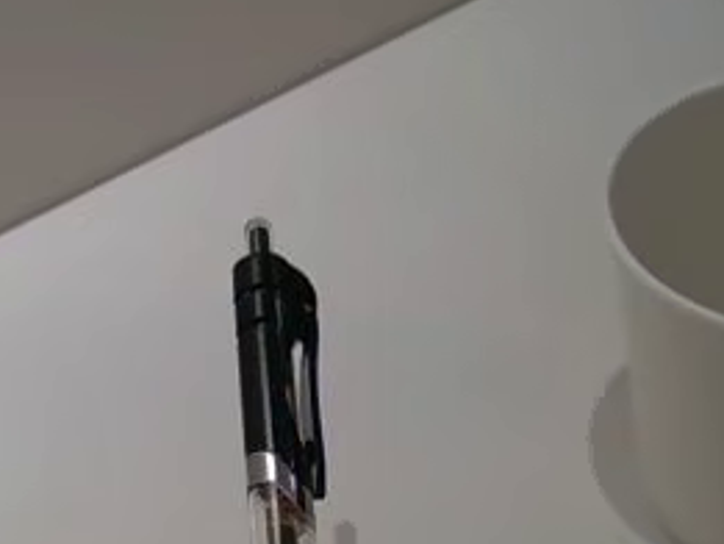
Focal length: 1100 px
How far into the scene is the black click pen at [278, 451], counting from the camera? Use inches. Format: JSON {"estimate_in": 7.3}
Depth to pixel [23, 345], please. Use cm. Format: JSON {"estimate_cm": 40.1}
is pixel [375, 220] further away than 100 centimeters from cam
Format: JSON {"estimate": false}
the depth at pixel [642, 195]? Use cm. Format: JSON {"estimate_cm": 26.2}
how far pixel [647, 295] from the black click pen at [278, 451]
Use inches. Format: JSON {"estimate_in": 3.5}
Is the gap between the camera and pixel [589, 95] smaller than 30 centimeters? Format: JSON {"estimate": false}
